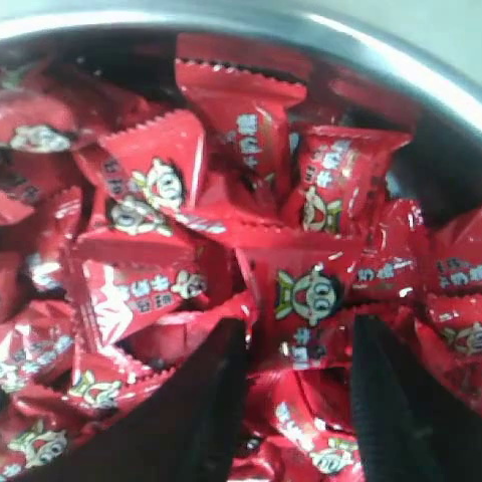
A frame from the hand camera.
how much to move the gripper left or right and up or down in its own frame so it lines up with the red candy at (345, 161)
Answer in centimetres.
Move 1.1 cm to the right and 4.4 cm up.
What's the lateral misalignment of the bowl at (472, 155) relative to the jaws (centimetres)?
Maybe 3.7 cm to the right.
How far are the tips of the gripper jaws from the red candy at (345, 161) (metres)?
roughly 0.047 m
